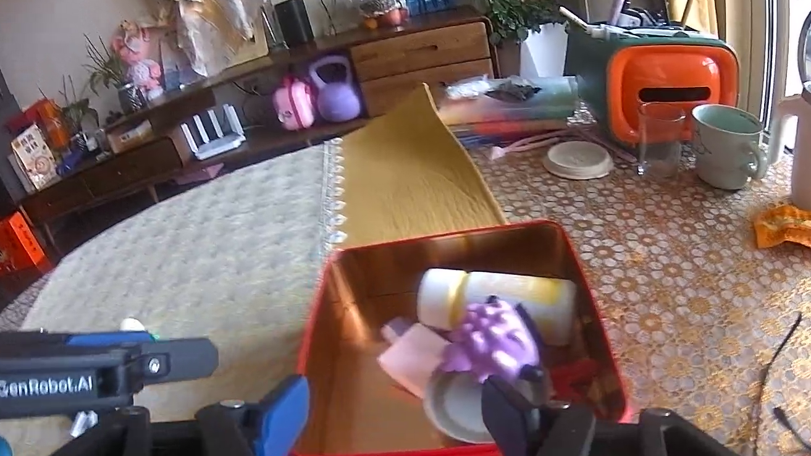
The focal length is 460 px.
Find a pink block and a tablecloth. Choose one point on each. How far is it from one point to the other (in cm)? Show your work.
Pink block: at (410, 359), depth ≈ 30.5 cm
Tablecloth: at (685, 275), depth ≈ 33.7 cm
Offset across the image ≈ 24.2 cm
Depth offset = 33.7 - 30.5 = 3.2 cm
Distance = √(offset across the image² + depth offset²) = √(24.2² + 3.2²) = 24.4 cm
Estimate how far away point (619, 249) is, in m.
0.381
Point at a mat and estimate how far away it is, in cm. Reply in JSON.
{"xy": [413, 183], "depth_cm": 55.0}
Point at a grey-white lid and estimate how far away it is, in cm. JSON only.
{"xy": [459, 408], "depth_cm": 26.1}
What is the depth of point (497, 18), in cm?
144.3
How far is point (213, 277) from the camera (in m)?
0.493
